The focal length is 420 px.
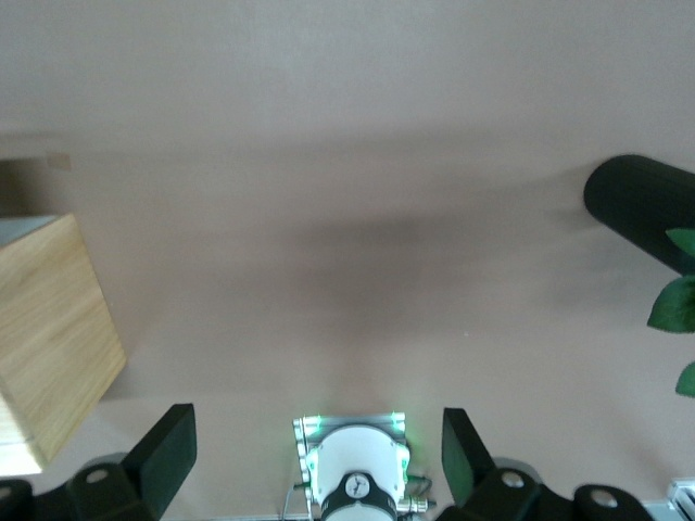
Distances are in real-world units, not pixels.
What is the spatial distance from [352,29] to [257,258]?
306 mm

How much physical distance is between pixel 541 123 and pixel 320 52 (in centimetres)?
27.1

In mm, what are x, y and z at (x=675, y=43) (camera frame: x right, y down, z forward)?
(360, -241, 461)

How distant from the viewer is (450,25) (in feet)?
1.478

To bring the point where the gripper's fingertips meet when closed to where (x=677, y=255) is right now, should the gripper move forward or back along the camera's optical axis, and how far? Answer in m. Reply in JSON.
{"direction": "forward", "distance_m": 0.220}

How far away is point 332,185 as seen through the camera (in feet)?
1.739

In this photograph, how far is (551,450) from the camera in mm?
752

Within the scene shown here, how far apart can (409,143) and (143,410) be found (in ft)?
1.988

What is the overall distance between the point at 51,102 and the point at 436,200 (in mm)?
475

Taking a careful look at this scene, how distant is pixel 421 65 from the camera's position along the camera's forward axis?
0.468m

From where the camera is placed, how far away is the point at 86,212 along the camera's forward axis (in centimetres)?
54.6

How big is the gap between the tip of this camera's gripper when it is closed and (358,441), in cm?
61.3

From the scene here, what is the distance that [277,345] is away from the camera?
2.111ft

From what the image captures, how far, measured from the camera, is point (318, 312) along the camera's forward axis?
24.26 inches

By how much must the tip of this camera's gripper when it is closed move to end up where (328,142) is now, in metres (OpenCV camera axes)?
(-0.015, -0.204, 0.343)

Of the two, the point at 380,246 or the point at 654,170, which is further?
the point at 380,246

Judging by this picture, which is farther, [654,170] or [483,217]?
[483,217]

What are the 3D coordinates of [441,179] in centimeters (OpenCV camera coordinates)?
(11.5, -10.4, 52.8)

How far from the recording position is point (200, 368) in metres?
0.662

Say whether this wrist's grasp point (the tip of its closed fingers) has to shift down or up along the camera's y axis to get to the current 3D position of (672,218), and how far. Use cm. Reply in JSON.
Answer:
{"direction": "up", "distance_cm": 10.0}

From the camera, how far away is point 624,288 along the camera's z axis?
599mm

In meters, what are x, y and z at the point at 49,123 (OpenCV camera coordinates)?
(-0.360, -0.167, 0.498)

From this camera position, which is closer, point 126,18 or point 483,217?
point 126,18

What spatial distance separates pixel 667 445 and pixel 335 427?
59.7 centimetres

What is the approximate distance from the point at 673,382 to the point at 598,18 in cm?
57.7
